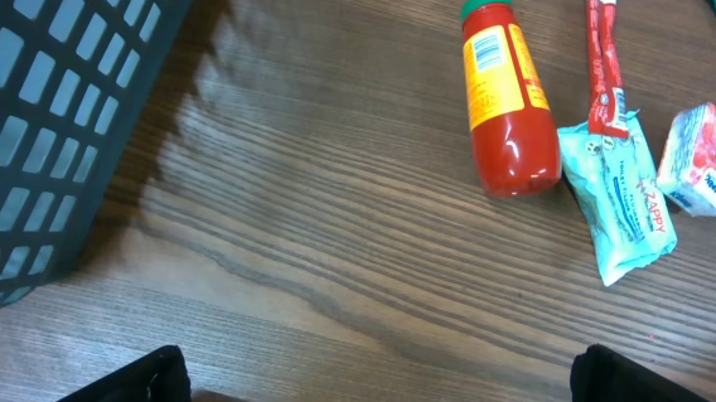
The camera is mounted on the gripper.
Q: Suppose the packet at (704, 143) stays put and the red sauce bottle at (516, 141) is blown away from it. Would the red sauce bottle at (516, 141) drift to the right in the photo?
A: No.
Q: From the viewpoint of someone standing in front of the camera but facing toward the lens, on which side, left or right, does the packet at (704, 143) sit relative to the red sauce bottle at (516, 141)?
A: Left.
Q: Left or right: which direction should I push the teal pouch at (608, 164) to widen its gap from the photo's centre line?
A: Right.
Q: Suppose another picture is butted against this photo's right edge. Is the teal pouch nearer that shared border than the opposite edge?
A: Yes.
